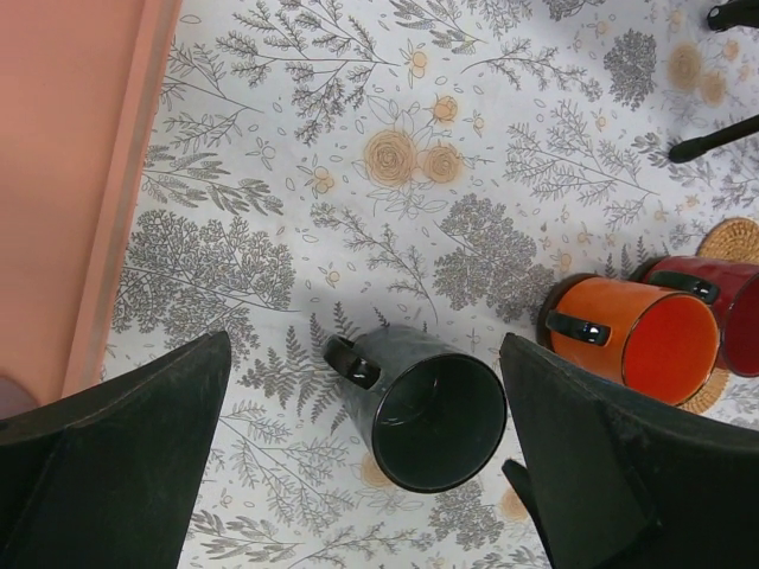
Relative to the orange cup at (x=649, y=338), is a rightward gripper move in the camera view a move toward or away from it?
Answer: toward
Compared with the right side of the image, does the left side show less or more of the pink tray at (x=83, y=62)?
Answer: more
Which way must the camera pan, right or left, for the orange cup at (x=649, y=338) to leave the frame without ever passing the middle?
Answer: left
